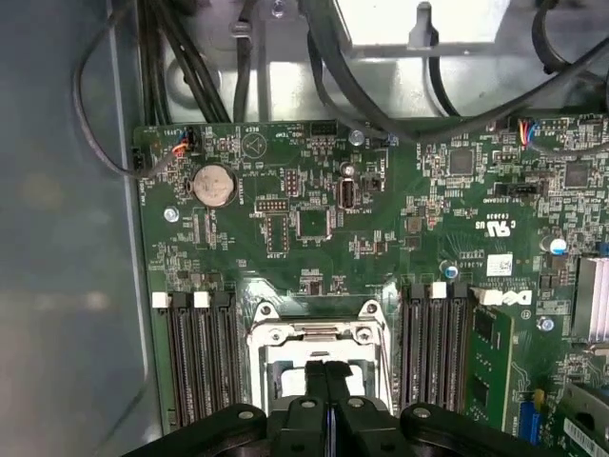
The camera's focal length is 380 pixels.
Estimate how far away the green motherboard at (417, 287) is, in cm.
20.0
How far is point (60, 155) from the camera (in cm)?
13.6
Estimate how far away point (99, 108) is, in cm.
16.2
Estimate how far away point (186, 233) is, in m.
0.195
